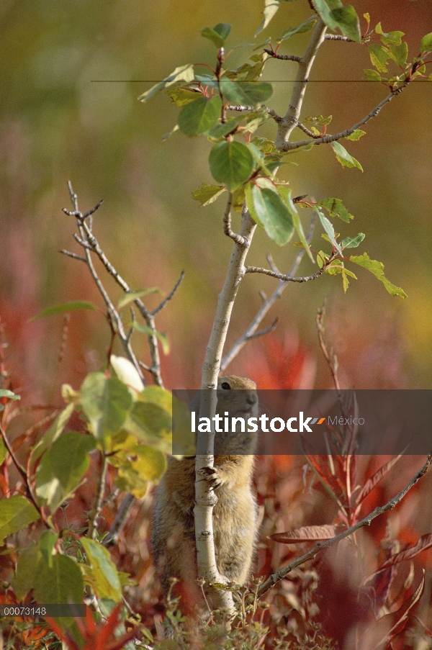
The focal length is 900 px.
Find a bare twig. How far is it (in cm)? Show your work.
Location: (95, 247)
Edge pixels: (68, 183), (142, 379)
Span in pixels = sqrt((142 - 68)^2 + (379 - 183)^2) = 210 px
Physical span ≈ 22.0 cm
Distance = focal length * physical span / span in pixels = 900 * 22.0 / 210 = 94.3 cm
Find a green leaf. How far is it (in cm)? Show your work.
Location: (63, 468)
Edge pixels: (44, 504), (81, 433)
Span in pixels = sqrt((81 - 44)^2 + (504 - 433)^2) = 80 px
Physical span ≈ 6.7 cm
Distance = focal length * physical span / span in pixels = 900 * 6.7 / 80 = 75.4 cm
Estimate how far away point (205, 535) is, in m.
0.989
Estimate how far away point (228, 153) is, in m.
0.767
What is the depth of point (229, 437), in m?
1.379
